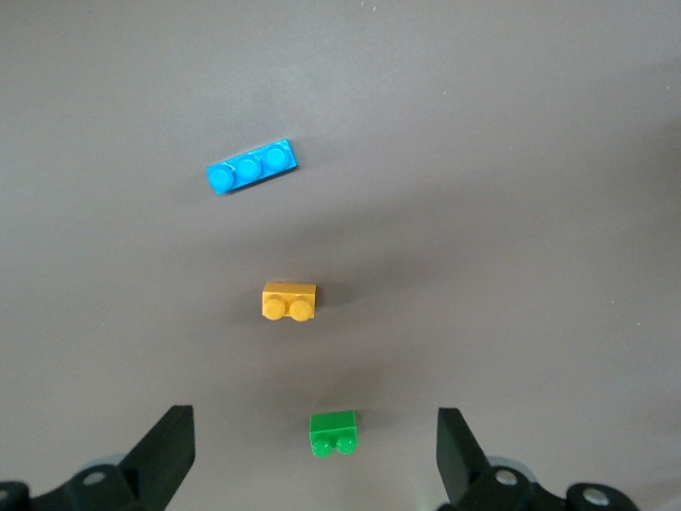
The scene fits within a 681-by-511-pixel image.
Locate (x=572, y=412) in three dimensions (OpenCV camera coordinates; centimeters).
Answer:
(33.8, 22.5, 60.3)

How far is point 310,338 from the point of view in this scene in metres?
0.547

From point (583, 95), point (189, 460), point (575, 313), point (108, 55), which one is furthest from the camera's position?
point (575, 313)

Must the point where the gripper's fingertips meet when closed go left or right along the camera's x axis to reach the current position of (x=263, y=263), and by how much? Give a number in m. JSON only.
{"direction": "left", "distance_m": 0.090}

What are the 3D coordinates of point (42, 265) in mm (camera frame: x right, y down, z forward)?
(-371, 7, 502)

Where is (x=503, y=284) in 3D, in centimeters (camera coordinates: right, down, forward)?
(21.0, 3.2, 54.1)

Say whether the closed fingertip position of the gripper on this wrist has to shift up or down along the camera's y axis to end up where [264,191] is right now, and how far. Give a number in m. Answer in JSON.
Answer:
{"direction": "up", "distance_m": 0.145}

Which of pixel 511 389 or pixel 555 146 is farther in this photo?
pixel 511 389

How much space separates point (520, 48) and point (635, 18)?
132 mm

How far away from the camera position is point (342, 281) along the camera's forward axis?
0.528 metres

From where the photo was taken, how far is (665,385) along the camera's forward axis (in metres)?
0.599

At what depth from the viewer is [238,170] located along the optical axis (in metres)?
0.435

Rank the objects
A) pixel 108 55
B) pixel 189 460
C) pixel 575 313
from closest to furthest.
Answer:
1. pixel 189 460
2. pixel 108 55
3. pixel 575 313

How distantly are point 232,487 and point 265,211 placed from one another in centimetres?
41.5

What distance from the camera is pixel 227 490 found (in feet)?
1.992

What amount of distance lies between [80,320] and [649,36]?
766mm

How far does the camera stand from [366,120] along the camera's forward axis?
477 mm

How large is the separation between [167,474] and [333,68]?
43.8 cm

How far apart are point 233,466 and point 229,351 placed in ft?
0.611

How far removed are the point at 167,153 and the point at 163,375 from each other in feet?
0.952

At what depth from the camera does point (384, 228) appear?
1.681 feet

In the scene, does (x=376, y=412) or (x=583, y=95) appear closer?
(x=583, y=95)

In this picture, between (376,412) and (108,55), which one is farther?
(376,412)

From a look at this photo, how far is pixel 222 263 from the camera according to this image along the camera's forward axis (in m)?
0.513

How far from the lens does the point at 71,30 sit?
0.436 m

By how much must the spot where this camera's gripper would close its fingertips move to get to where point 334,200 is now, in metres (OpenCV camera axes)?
(-0.001, -0.134, 0.336)

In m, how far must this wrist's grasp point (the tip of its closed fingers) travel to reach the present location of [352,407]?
0.440
